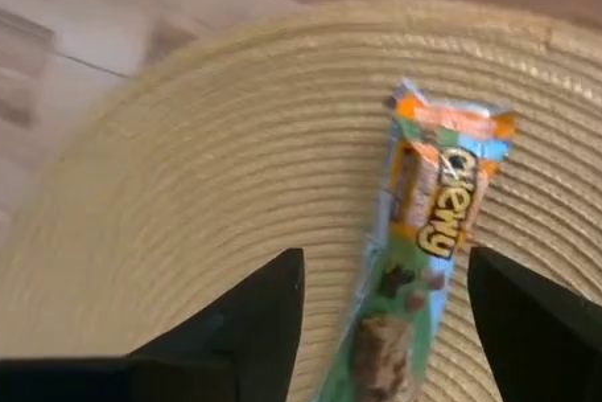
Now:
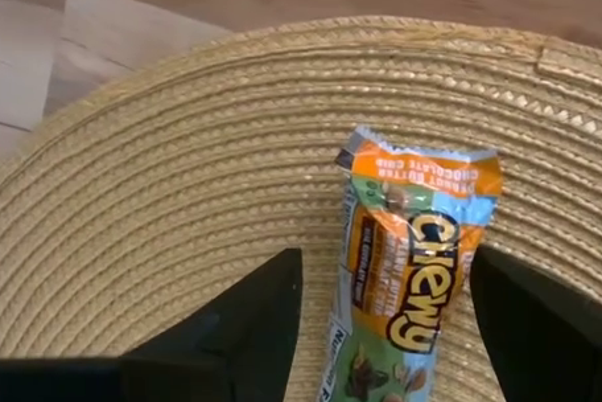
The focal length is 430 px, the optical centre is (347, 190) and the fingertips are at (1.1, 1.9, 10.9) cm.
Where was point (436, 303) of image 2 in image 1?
[457, 217]
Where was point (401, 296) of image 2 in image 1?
[430, 209]
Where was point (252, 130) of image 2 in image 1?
[315, 84]
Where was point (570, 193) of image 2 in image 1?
[568, 148]
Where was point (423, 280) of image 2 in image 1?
[448, 198]
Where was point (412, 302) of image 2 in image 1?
[438, 214]
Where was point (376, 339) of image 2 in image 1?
[408, 244]
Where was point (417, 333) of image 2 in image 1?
[441, 241]
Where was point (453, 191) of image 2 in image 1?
[475, 135]
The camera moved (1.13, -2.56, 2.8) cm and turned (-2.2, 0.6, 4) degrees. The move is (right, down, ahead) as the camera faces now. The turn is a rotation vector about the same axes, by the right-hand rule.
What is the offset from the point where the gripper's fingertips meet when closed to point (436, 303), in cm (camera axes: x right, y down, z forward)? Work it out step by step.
Same point in image 1: (457, 217)
Lens distortion: small
With the camera's turn undone = (457, 217) rotated by (2.2, -0.6, -4) degrees = (453, 193)
Parallax in y = 193 - 303 = -110 px
Pixels from centre = 193 - 190 = 3 px
Depth = (focal length * move down - pixels from centre * move ahead) / parallax = (430 * (-2.56) - 3 * 2.8) / (-110) = (-1100.8 - 8.4) / (-110) = -1109.2 / (-110) = 10.1 cm
Right of the camera = (x - centre x) * depth / focal length = (436 - 347) * 10.1 / 430 = 2.1 cm
Down from the camera = (y - centre y) * depth / focal length = (303 - 190) * 10.1 / 430 = 2.7 cm
Offset = (right, down, depth) - fingertips = (2.1, 2.7, 10.1) - (1.1, 1.9, 10.9) = (1.0, 0.8, -0.8) cm
Would closing now pinch that exact spot? yes
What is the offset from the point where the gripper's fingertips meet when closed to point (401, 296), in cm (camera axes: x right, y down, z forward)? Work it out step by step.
Same point in image 1: (430, 209)
Lens distortion: small
With the camera's turn undone = (430, 209) rotated by (2.2, -0.6, -4) degrees = (426, 187)
Parallax in y = 187 - 296 = -109 px
Pixels from centre = 187 - 190 = -3 px
Depth = (focal length * move down - pixels from centre * move ahead) / parallax = (430 * (-2.56) - (-3) * 2.8) / (-109) = (-1100.8 - (-8.4)) / (-109) = -1092.4 / (-109) = 10.0 cm
Right of the camera = (x - centre x) * depth / focal length = (401 - 347) * 10.0 / 430 = 1.3 cm
Down from the camera = (y - centre y) * depth / focal length = (296 - 190) * 10.0 / 430 = 2.5 cm
Offset = (right, down, depth) - fingertips = (1.3, 2.5, 10.0) - (1.1, 1.9, 10.9) = (0.2, 0.6, -0.9) cm
Would closing now pinch that exact spot? yes
